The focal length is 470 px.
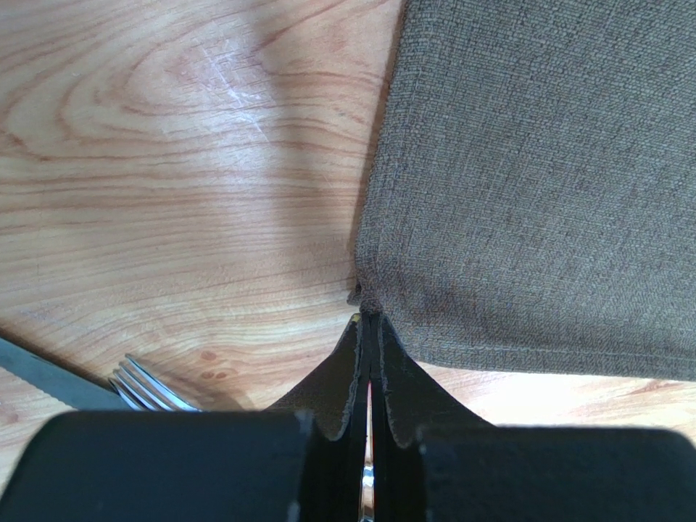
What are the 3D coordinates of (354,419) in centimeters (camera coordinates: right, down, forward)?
(0.1, 2.4, 7.1)

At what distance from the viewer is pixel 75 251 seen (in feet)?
0.51

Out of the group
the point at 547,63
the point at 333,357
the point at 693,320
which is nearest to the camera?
the point at 333,357

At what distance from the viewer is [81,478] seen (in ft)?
0.10

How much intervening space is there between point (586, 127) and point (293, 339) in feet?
0.40

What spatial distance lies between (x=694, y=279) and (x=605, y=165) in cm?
6.5

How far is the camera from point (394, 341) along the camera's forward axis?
0.12m

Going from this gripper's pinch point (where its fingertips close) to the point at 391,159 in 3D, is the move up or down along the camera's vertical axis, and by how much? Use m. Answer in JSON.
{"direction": "up", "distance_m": 0.051}

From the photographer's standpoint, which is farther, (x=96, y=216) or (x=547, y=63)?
(x=96, y=216)

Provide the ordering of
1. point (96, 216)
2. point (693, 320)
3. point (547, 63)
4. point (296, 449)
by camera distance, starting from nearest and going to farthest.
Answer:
point (296, 449)
point (547, 63)
point (96, 216)
point (693, 320)

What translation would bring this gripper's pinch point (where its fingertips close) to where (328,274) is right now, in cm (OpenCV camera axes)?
(-1.4, -1.6, 1.4)

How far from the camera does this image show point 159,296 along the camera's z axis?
0.17m

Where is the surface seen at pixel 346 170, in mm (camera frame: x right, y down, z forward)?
(0, -27, 142)

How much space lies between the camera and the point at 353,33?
0.12 meters

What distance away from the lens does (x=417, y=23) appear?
12.1cm

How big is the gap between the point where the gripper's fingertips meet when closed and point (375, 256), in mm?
24

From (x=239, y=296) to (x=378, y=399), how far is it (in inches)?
3.69

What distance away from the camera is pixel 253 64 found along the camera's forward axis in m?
0.12

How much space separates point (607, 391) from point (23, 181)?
23.5cm

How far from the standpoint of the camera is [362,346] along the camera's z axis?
0.367 feet

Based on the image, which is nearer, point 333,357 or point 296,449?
point 296,449

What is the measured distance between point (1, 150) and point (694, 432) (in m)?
0.31

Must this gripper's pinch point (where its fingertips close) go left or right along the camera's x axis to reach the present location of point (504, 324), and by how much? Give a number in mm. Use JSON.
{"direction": "right", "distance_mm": 52}

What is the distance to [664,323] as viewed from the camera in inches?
7.01

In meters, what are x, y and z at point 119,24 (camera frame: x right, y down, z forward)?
(-0.056, -0.058, 0.119)

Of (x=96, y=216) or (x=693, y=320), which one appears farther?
(x=693, y=320)
